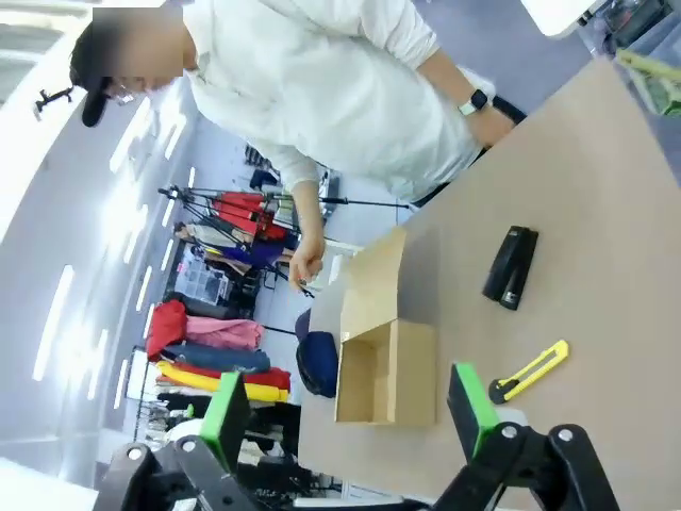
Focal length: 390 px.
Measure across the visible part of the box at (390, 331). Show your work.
Actual span: about 41.1 cm
Endpoints: (385, 423), (396, 228)
Span in the image = sqrt((396 - 385)^2 + (423 - 228)^2) = 195 px
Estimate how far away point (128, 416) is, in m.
5.410
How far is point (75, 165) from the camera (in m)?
2.781
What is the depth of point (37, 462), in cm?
244.7
